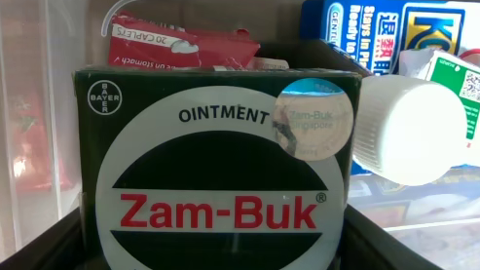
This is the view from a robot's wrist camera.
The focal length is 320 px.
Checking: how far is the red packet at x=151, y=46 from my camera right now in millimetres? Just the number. 141
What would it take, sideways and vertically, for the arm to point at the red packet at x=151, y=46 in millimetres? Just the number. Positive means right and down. (-23, -31)
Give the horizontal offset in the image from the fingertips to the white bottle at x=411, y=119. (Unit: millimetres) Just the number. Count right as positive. +56
